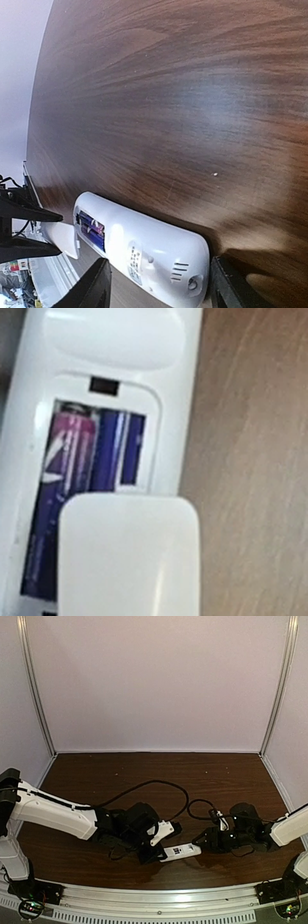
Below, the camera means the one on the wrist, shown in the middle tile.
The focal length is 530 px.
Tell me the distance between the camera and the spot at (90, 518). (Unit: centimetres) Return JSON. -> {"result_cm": 9.9}
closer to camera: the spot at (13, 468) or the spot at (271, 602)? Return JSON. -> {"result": "spot at (13, 468)"}
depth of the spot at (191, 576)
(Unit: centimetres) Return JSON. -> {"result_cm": 10.0}
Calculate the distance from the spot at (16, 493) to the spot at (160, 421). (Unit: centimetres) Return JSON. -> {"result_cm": 3.7}
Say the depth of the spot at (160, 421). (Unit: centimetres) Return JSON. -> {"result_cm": 12.3}
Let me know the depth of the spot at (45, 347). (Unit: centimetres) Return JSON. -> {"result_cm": 11.6}
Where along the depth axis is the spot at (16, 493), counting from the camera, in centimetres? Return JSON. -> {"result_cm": 11.3}
